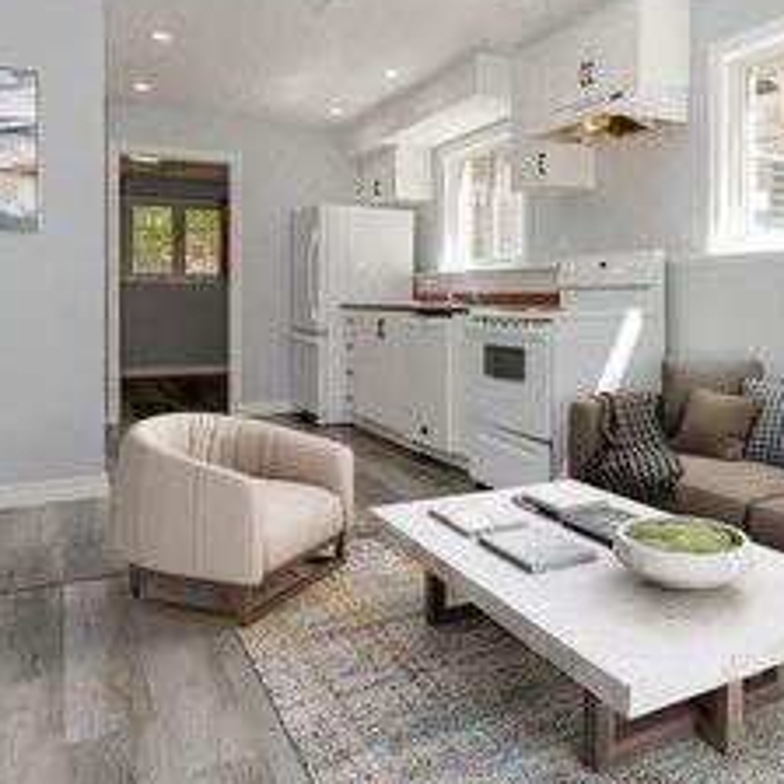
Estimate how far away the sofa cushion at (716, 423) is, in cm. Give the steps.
Endpoints: (726, 392), (705, 457)
True size ≈ 27.8 cm
Apparent size = √((726 - 705)² + (457 - 392)²) = 68 px
Focal length ≈ 780 px
Distance = focal length × true size / apparent size = 780 × 27.8 / 68 = 318.9 cm
